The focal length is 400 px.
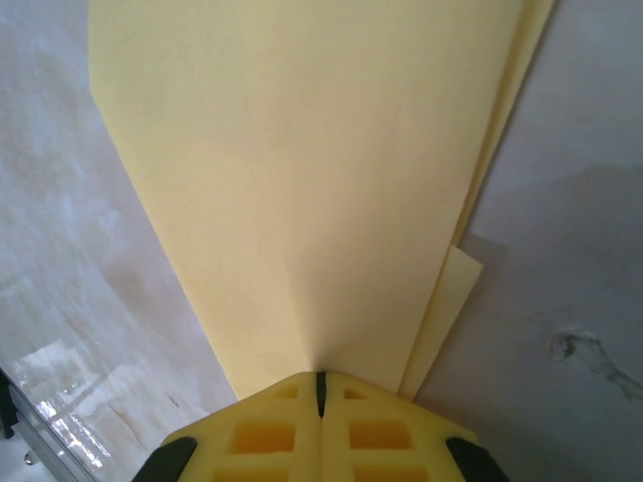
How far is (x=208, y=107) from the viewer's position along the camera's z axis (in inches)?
3.46

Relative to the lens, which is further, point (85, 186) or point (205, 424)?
point (85, 186)

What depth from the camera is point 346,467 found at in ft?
0.185

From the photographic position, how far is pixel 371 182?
0.232 feet

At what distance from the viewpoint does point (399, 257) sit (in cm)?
7.2

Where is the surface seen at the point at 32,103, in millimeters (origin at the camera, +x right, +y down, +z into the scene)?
(-100, -49, 135)

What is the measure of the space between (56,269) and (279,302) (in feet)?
0.424

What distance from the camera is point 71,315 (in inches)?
6.94

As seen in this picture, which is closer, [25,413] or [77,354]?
[77,354]

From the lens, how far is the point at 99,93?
11.1 cm

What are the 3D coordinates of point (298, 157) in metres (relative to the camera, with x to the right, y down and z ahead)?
(-0.004, -0.017, 0.078)

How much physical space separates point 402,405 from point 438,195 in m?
0.039

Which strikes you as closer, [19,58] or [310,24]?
[310,24]

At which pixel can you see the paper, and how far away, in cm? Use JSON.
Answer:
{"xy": [302, 181], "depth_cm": 7.9}

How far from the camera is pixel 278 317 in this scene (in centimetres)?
9.6

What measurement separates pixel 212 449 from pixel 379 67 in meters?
0.066

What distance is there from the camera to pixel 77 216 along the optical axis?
0.142m

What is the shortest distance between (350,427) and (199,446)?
0.025 metres
